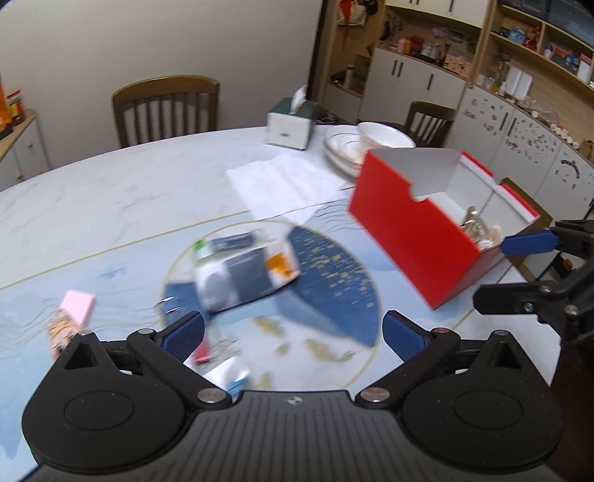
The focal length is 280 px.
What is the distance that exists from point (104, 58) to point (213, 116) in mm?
547

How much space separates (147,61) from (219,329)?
109.4 centimetres

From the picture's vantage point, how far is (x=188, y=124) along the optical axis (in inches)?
41.42

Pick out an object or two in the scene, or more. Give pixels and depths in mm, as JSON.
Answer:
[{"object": "table", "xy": [92, 195], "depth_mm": 372}, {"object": "pink block", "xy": [78, 304], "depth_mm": 232}]

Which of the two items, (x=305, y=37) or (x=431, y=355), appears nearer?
(x=431, y=355)

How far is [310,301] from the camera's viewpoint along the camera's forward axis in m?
0.301

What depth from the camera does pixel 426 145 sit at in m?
1.568

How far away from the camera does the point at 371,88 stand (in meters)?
2.233

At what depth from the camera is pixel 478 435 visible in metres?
0.036

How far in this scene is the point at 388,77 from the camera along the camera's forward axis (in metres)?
2.029

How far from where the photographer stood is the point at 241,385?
0.689 ft

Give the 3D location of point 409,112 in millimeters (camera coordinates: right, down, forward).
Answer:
(617, -720, 1269)

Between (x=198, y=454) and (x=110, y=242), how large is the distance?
0.359 meters

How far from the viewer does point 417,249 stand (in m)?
0.318

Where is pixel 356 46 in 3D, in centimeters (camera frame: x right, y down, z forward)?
(65.1, -208.2, 227.4)

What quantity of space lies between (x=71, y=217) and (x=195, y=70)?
0.915m

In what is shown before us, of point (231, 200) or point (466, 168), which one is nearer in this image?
point (231, 200)

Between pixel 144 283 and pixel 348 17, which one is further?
pixel 348 17
